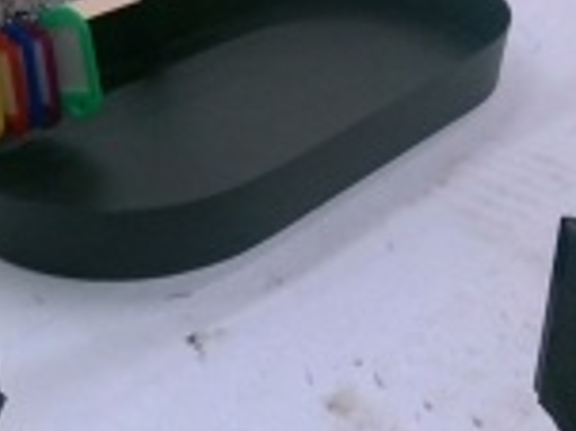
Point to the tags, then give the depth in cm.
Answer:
[5,74], 32.1 cm

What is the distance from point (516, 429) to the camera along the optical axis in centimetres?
23.6

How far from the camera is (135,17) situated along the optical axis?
408 millimetres

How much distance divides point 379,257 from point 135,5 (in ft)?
0.631

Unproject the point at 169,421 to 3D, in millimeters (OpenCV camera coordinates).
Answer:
(-34, 59, 230)

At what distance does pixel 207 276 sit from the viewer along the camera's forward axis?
0.287m

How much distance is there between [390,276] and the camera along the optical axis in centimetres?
29.2

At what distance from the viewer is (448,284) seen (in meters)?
0.289

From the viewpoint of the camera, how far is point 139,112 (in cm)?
38.0

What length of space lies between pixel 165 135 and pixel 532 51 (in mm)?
207

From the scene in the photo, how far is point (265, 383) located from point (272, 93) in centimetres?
19.2

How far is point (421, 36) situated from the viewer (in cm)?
46.2

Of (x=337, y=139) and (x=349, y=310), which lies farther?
(x=337, y=139)

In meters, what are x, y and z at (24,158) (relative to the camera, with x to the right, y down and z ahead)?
(-0.112, -0.024, 0.340)

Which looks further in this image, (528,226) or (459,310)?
(528,226)

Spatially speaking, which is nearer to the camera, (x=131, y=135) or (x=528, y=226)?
(x=528, y=226)

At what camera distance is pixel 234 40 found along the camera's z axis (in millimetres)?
453
